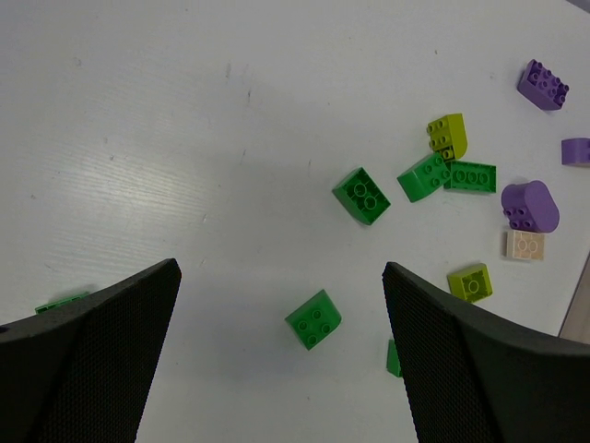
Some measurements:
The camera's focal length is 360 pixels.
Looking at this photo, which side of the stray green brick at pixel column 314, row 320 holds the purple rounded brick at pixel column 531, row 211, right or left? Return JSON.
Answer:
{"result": "right"}
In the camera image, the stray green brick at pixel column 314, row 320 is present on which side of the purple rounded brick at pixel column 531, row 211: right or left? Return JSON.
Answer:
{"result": "left"}
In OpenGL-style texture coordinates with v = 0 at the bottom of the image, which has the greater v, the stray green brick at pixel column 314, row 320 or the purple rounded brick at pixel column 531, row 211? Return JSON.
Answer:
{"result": "the purple rounded brick"}
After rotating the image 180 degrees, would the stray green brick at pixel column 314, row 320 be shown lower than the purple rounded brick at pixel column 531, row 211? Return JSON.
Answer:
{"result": "no"}
